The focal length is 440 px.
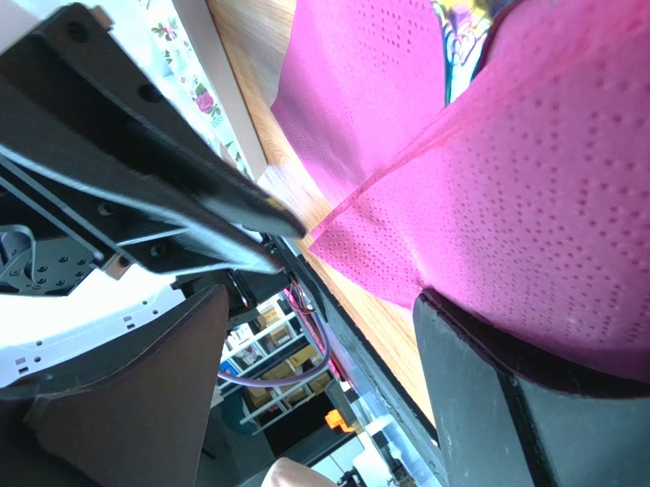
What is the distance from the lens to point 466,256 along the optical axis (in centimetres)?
10.9

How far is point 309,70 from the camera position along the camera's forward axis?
14.3 cm

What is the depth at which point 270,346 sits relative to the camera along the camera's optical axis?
4.786 metres

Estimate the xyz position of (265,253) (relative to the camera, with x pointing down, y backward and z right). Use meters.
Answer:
(0.004, -0.159, -0.022)

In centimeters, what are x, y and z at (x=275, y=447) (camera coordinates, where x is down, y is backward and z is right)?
(213.7, -456.1, -52.1)

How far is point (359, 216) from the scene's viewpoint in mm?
142

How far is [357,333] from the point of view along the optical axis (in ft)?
1.409

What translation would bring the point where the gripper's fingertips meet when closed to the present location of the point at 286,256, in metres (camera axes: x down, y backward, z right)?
(-0.001, -0.398, -0.047)

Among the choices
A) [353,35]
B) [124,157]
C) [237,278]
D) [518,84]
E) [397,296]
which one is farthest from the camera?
[237,278]

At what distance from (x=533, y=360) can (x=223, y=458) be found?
196.62 inches

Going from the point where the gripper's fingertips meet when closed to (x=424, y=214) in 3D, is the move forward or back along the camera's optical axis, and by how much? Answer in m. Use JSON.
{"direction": "back", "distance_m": 0.034}

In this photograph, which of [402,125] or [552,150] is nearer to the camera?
[552,150]

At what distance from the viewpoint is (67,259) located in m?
0.285

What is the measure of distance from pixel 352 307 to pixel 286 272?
0.222 meters

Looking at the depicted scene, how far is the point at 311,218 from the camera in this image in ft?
0.980

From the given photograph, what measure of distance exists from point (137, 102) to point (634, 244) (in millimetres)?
167

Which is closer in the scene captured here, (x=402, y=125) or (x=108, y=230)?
(x=402, y=125)

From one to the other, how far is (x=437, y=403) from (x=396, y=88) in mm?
86

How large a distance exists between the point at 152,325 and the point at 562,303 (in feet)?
0.299

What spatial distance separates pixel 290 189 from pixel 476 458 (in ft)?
0.783

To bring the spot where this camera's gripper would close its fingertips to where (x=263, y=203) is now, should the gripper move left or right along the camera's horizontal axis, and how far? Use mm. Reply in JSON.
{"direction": "left", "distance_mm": 22}

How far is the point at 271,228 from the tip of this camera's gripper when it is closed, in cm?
3.9

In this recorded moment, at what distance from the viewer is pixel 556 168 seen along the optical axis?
0.224 feet

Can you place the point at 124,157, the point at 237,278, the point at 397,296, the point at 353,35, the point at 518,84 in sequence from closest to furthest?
the point at 518,84
the point at 353,35
the point at 397,296
the point at 124,157
the point at 237,278

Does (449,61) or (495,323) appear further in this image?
(495,323)

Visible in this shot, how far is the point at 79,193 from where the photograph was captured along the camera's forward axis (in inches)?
7.00

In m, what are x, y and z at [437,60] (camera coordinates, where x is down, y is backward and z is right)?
(-0.034, -0.081, 0.021)
